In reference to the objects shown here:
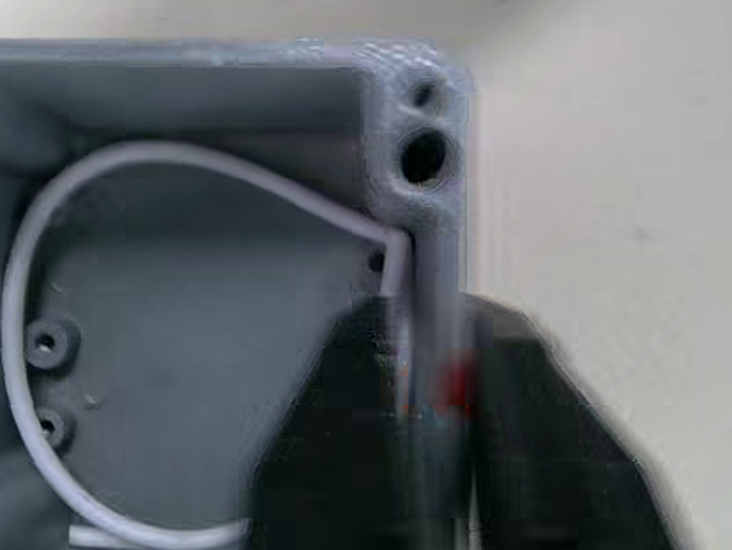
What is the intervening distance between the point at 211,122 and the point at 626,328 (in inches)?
2.91

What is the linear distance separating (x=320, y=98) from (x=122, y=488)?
0.070 metres

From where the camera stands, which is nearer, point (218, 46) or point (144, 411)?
point (218, 46)

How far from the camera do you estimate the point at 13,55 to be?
76 mm

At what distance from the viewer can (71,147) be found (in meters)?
0.108

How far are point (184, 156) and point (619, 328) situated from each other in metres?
0.075

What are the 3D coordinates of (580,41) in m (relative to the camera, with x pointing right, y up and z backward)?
(0.036, 0.039, -0.117)

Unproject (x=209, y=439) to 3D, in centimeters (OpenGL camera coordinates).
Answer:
(-2.5, -2.7, -11.3)

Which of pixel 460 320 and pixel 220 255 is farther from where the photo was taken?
pixel 220 255

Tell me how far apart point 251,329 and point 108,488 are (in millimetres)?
35

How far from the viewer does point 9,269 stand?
107 millimetres

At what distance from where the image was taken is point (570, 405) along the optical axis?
0.071 m

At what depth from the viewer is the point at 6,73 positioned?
0.263 ft

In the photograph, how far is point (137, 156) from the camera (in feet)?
0.354

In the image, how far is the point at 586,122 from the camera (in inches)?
4.56

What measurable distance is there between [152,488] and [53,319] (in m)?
0.032

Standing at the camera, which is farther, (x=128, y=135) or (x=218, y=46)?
(x=128, y=135)

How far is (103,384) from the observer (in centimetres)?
11.1

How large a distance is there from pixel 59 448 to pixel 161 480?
17 millimetres

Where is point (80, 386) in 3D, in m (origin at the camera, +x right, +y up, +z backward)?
(-0.046, -0.018, -0.111)

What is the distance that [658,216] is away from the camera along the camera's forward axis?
0.380 ft
